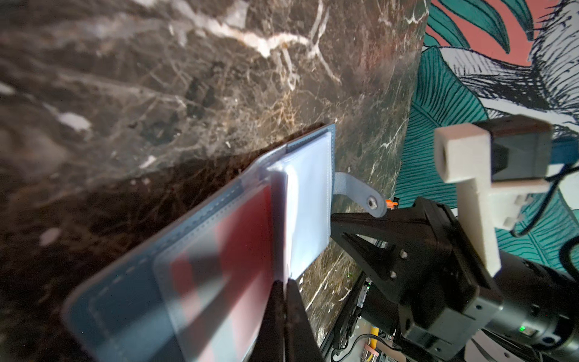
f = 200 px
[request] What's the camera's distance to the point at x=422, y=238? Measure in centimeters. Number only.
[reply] 14.8
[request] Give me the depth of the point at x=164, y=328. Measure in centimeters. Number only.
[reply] 7.1
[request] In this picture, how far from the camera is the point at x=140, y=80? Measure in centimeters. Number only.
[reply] 6.2
